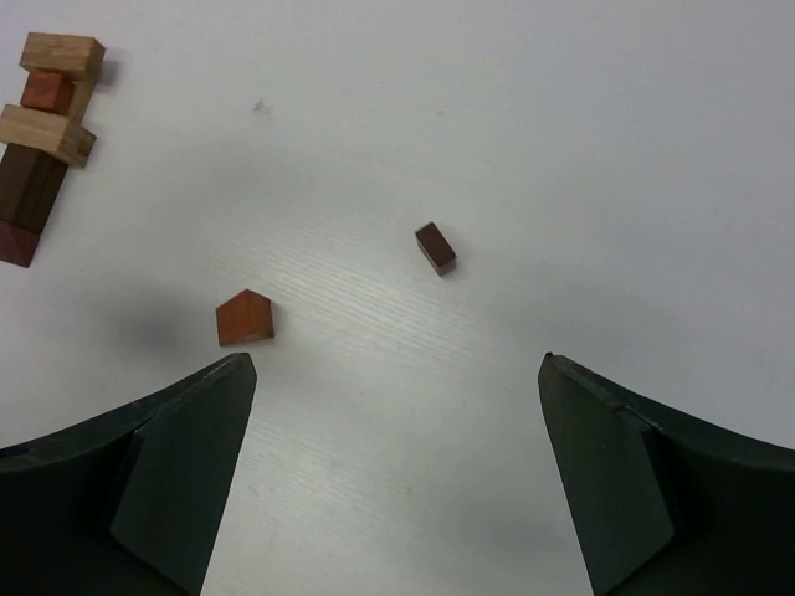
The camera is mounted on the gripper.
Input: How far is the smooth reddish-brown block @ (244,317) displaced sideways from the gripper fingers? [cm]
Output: Left 10.3 cm
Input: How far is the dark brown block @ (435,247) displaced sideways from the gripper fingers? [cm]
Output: Right 2.6 cm
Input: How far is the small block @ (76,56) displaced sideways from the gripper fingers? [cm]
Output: Left 24.8 cm
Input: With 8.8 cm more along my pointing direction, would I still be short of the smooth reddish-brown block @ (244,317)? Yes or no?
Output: Yes
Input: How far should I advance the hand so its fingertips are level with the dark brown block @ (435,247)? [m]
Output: Approx. 0.150 m
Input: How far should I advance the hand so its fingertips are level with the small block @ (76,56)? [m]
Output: Approx. 0.303 m
